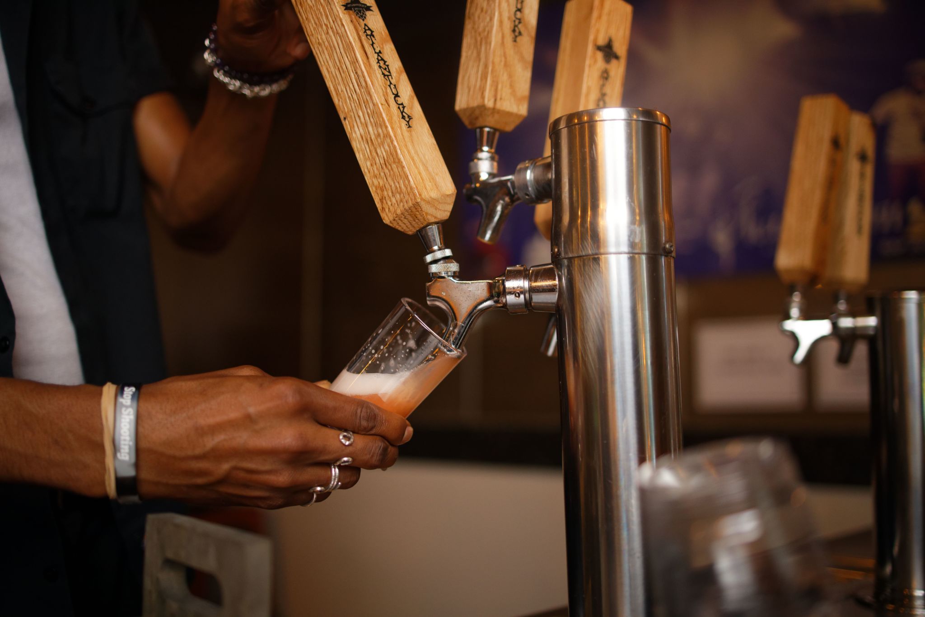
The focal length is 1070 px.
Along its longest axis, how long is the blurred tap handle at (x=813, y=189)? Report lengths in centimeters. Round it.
14 centimetres
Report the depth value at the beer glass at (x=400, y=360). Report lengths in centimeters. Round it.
61 centimetres
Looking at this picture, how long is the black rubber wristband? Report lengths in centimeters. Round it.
6 centimetres
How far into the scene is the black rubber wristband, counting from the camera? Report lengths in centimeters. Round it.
57 centimetres
